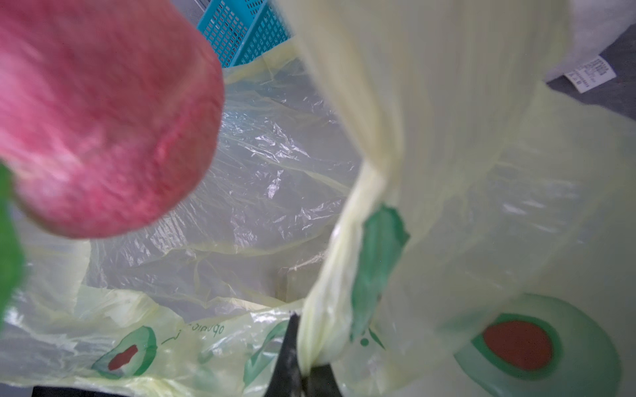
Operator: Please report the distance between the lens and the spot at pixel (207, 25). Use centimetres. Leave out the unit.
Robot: 53.4
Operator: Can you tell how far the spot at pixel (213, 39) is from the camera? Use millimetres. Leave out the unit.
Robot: 550
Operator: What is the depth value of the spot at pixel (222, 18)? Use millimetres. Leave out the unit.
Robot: 553
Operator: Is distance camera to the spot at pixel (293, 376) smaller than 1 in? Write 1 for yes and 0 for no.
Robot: 0
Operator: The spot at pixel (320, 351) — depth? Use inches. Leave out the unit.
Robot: 2.8
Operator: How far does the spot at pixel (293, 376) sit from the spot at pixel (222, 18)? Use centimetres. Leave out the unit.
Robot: 70.6
